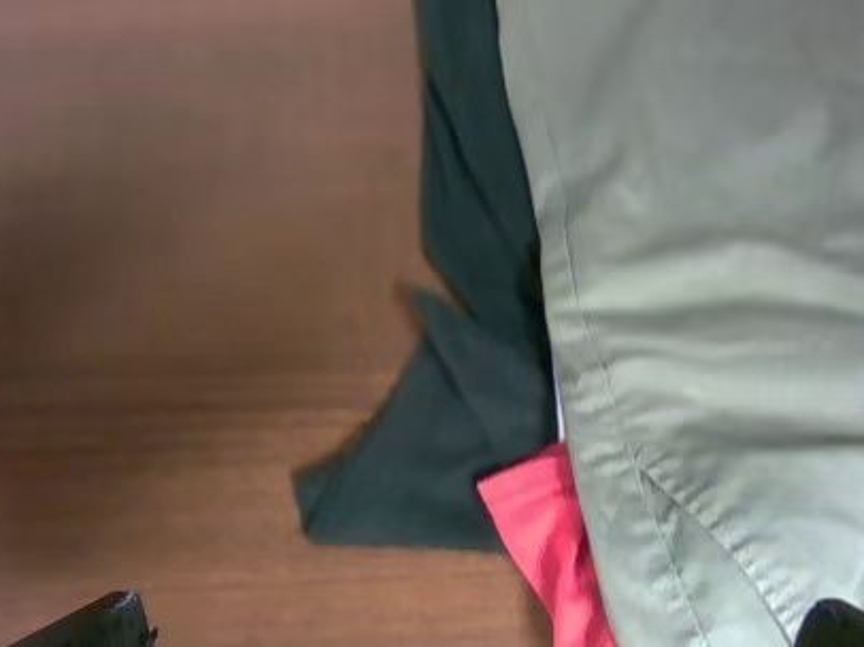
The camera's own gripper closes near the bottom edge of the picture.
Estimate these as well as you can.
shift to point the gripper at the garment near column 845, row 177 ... right 8 inches and up 1 inch
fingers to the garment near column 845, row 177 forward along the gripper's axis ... 12 inches
